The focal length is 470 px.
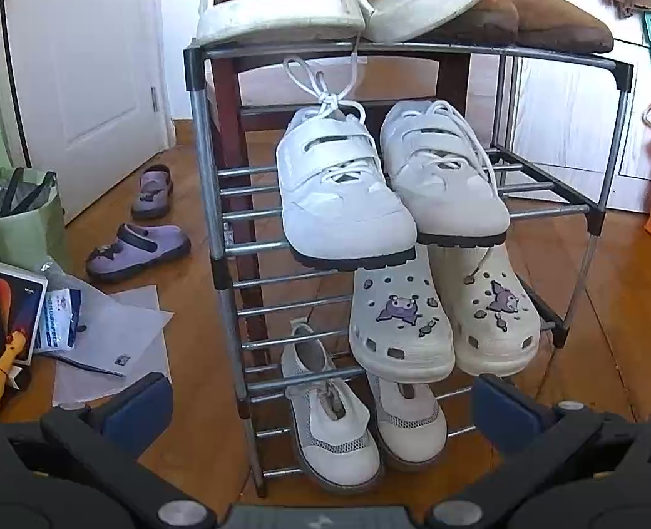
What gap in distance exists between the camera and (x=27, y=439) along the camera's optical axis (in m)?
0.077

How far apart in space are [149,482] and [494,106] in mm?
1481

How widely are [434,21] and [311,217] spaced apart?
19.5cm

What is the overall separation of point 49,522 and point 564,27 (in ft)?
1.808

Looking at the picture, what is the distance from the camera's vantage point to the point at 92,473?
0.069 metres

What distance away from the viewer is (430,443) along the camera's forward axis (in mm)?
635

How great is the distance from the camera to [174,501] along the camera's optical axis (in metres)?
0.063

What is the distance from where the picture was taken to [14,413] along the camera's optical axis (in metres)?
0.706

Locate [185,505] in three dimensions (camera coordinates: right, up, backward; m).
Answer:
(-0.021, -0.036, -0.062)

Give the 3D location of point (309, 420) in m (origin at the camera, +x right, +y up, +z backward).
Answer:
(-0.023, -0.226, -0.652)

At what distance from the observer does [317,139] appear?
0.444 meters

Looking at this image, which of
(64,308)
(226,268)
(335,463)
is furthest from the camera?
(64,308)

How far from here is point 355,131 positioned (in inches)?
17.58

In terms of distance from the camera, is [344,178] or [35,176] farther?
[35,176]

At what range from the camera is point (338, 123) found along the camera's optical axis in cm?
45.1

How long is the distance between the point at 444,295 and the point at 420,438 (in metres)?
0.215

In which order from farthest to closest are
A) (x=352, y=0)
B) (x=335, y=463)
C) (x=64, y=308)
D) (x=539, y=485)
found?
(x=64, y=308), (x=335, y=463), (x=352, y=0), (x=539, y=485)

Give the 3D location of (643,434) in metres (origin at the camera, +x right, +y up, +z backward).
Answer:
(0.064, -0.034, -0.073)

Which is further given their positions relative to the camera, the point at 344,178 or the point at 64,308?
the point at 64,308

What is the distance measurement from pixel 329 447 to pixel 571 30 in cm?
60.9

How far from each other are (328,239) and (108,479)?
0.330 metres

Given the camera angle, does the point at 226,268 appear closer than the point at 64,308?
Yes

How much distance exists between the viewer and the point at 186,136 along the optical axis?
6.677 ft
